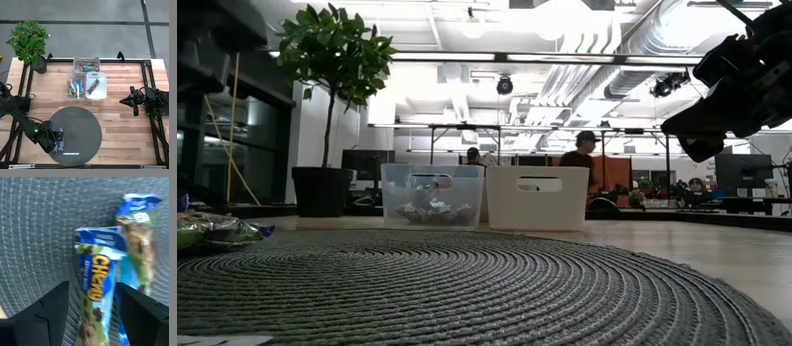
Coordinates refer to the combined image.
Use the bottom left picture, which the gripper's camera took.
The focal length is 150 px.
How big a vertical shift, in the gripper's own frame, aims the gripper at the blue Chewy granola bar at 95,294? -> Shift 0.3 centimeters down to line up.
